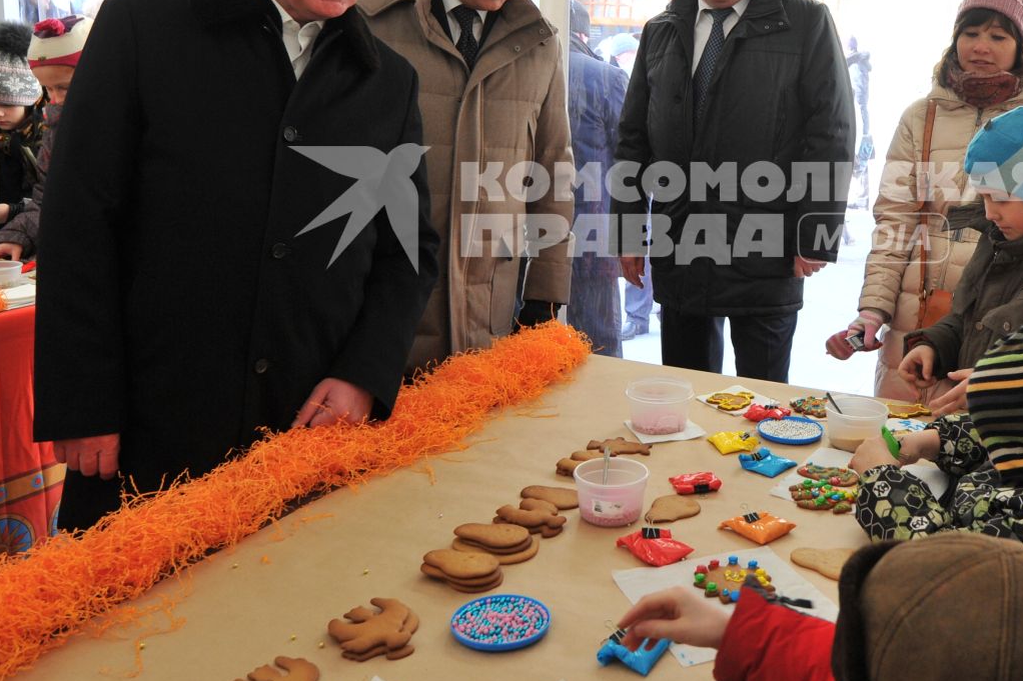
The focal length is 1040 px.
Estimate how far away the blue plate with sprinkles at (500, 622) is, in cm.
131.5
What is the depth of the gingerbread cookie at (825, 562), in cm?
154.2
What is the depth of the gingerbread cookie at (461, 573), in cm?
143.1
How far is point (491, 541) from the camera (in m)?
1.532
